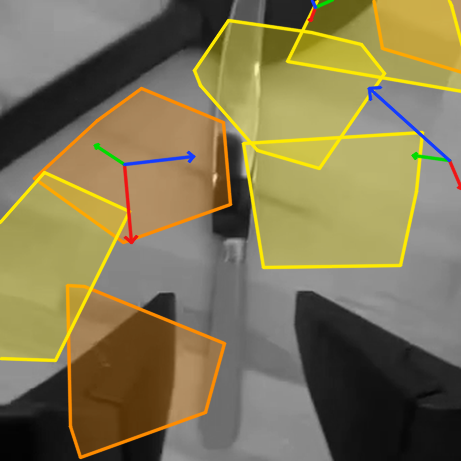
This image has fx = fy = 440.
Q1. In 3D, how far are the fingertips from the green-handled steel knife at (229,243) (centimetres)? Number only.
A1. 9.5

